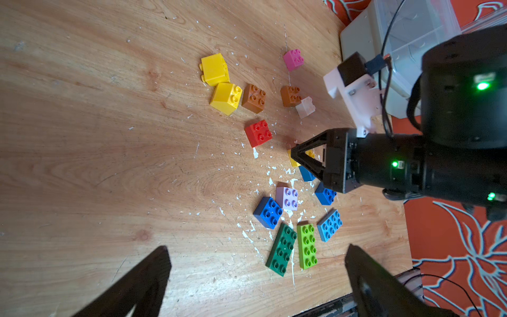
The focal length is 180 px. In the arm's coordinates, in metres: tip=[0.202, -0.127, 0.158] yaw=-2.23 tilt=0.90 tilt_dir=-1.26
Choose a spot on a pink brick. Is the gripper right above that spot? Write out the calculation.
Pink brick: pixel (293, 58)
Spot straight below the gripper: (185, 224)
Error right in the image ~ 0.178 m
Error up in the image ~ 0.285 m
Image right, in the arm's axes = (cos(yaw), sin(yaw)) = (cos(-2.23), sin(-2.23)) = (-0.612, -0.790)
Image up, in the arm's axes = (-sin(yaw), cos(yaw)) = (0.790, -0.612)
Move = error right * image right + error up * image up = 0.178 * (-0.612, -0.790) + 0.285 * (0.790, -0.612) = (0.116, -0.315) m
New position = tip + move = (0.202, -0.127) + (0.116, -0.315) = (0.318, -0.442) m
Distance to move = sqrt(0.116**2 + (-0.315)**2) = 0.336 m
Lined up (within 0.02 m)? 0.336 >= 0.02, so no
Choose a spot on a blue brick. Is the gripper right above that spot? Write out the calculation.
Blue brick: pixel (268, 211)
Spot straight below the gripper: (185, 224)
Error right in the image ~ 0.110 m
Error up in the image ~ 0.010 m
Image right, in the arm's axes = (cos(yaw), sin(yaw)) = (cos(-2.23), sin(-2.23)) = (-0.612, -0.790)
Image up, in the arm's axes = (-sin(yaw), cos(yaw)) = (0.790, -0.612)
Move = error right * image right + error up * image up = 0.110 * (-0.612, -0.790) + 0.010 * (0.790, -0.612) = (-0.059, -0.093) m
New position = tip + move = (0.202, -0.127) + (-0.059, -0.093) = (0.143, -0.220) m
Distance to move = sqrt((-0.059)**2 + (-0.093)**2) = 0.110 m
Lined up (within 0.02 m)? 0.110 >= 0.02, so no
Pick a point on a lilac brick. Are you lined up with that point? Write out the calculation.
Lilac brick: pixel (286, 194)
Spot straight below the gripper: (185, 224)
Error right in the image ~ 0.148 m
Error up in the image ~ 0.034 m
Image right, in the arm's axes = (cos(yaw), sin(yaw)) = (cos(-2.23), sin(-2.23)) = (-0.612, -0.790)
Image up, in the arm's axes = (-sin(yaw), cos(yaw)) = (0.790, -0.612)
Move = error right * image right + error up * image up = 0.148 * (-0.612, -0.790) + 0.034 * (0.790, -0.612) = (-0.064, -0.138) m
New position = tip + move = (0.202, -0.127) + (-0.064, -0.138) = (0.138, -0.265) m
Distance to move = sqrt((-0.064)**2 + (-0.138)**2) = 0.152 m
Lined up (within 0.02 m)? 0.152 >= 0.02, so no
